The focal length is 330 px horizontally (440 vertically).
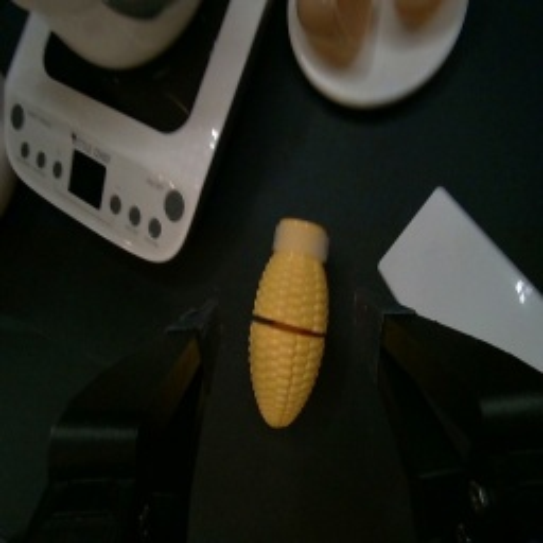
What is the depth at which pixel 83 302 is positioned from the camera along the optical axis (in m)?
0.255

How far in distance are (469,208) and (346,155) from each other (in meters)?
0.077

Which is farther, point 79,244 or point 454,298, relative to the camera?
point 79,244

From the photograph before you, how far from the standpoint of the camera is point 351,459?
20.0 cm

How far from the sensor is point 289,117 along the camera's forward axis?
228 millimetres

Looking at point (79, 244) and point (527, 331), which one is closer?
point (527, 331)

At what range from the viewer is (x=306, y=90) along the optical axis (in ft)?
0.742

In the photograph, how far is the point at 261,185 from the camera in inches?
9.01

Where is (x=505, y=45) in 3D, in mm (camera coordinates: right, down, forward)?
(141, -102, 198)

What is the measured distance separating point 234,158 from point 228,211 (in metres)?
0.029

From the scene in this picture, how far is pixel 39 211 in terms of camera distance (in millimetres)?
275

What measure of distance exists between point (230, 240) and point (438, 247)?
0.132 metres

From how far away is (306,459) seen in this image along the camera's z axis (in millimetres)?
207

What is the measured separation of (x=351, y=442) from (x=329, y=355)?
4.1cm

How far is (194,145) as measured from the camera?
0.668ft

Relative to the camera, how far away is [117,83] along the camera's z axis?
8.63 inches

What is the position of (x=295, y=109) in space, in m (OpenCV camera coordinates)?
(0.017, -0.084, 0.228)

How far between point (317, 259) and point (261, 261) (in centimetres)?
4.5

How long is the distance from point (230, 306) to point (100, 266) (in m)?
0.109

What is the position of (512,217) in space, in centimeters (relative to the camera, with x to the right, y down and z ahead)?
(13.7, -2.3, 18.7)
